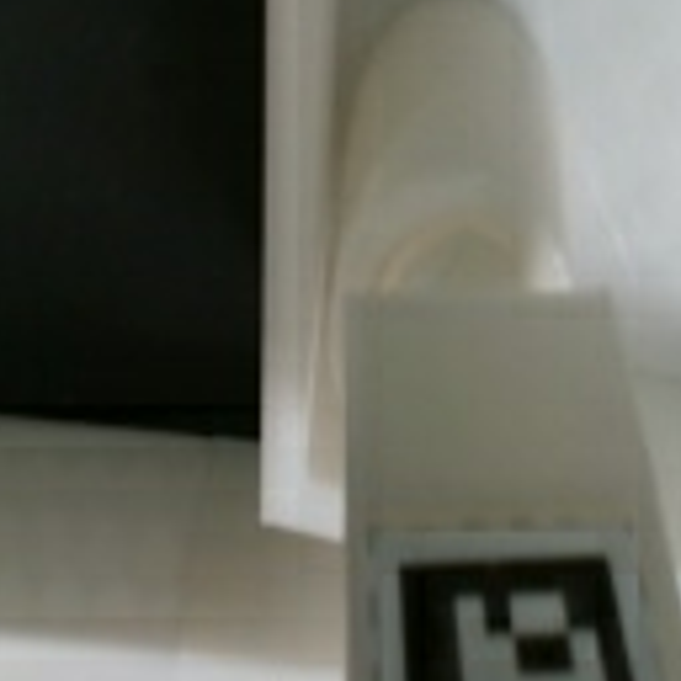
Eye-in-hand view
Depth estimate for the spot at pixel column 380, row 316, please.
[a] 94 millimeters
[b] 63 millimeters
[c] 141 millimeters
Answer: [a] 94 millimeters
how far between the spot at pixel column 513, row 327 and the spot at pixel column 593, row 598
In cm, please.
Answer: 2.2 centimeters
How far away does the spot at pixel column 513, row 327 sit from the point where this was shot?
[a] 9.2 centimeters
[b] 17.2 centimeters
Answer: [a] 9.2 centimeters
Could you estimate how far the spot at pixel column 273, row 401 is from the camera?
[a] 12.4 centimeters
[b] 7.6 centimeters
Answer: [a] 12.4 centimeters
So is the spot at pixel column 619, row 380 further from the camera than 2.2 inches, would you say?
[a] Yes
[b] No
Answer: [a] Yes
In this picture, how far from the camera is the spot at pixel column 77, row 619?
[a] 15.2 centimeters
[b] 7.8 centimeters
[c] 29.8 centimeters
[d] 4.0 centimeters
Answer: [a] 15.2 centimeters
